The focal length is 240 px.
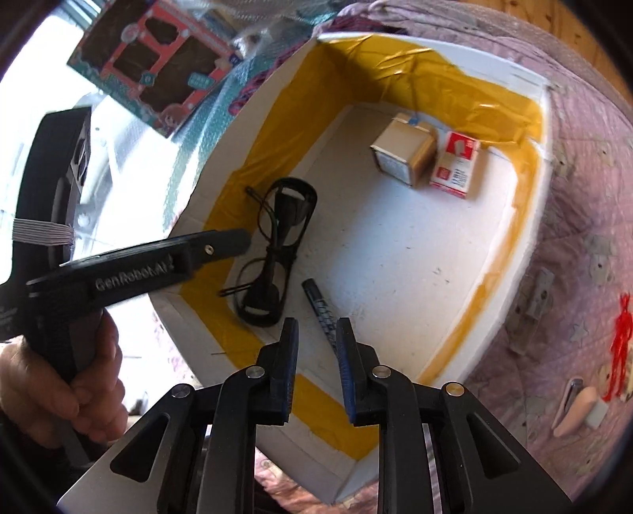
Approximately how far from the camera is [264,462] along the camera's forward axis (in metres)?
0.216

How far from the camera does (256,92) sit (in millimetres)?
175

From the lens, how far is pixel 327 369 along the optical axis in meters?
0.218

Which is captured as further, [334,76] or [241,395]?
[334,76]

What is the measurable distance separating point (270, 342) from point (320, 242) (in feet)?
0.376

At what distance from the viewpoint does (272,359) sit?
85 millimetres

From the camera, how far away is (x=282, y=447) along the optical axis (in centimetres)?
10.8

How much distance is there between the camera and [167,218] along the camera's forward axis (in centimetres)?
39.6

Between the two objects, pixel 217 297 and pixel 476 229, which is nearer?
pixel 476 229

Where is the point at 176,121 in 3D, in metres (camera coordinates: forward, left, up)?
(0.479, 0.353, 0.363)

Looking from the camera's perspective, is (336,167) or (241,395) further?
(336,167)

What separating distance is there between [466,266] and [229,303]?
0.807 feet

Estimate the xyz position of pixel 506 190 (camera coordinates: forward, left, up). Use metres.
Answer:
(0.175, -0.188, 0.070)

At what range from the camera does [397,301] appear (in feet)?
0.682

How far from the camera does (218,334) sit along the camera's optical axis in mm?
193

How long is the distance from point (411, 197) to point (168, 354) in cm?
40.2

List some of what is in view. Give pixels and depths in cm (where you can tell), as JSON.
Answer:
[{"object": "box", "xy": [222, 158], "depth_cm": 18.8}, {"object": "blanket", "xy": [574, 245]}, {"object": "glasses", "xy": [273, 253]}]

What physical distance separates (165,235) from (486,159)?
493 mm
